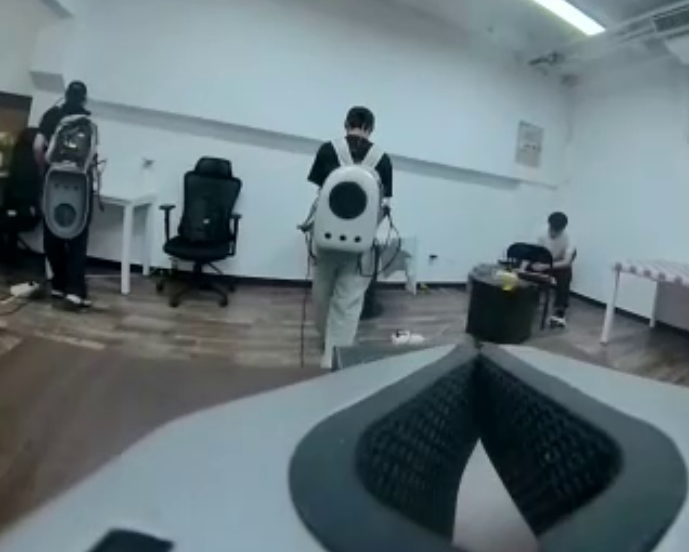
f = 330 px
What's the range from the camera to pixel x=250, y=304 (m)? Return JSON.
Answer: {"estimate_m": 3.03}
How much distance separates the camera from pixel x=655, y=11 (m)? Return JSON.
Answer: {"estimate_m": 1.23}
Quick one: depth of pixel x=219, y=81 (m)? Return JSON.
Answer: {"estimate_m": 2.81}
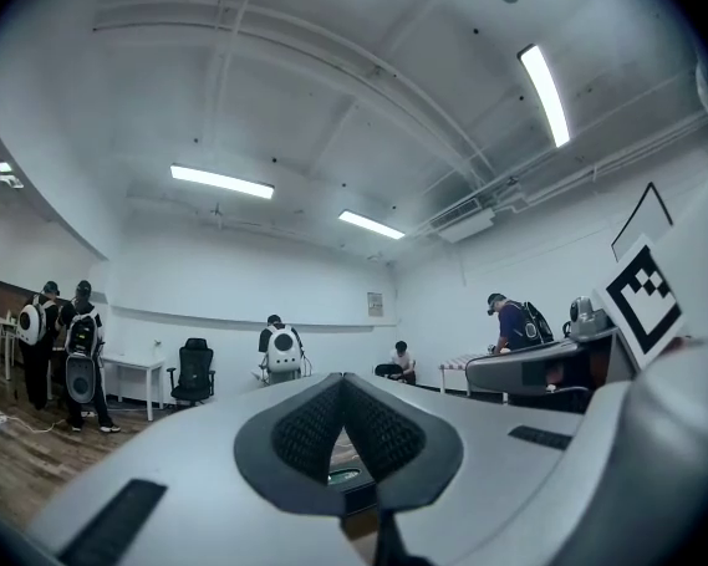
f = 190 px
What's the range from the camera to pixel x=296, y=241 (m)? Return JSON.
Answer: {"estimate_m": 3.62}
How much distance separates the camera from pixel x=283, y=259 (m)? Return JSON.
Answer: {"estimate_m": 3.38}
Quick one: depth of pixel x=271, y=157 (m)? Return JSON.
Answer: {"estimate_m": 2.08}
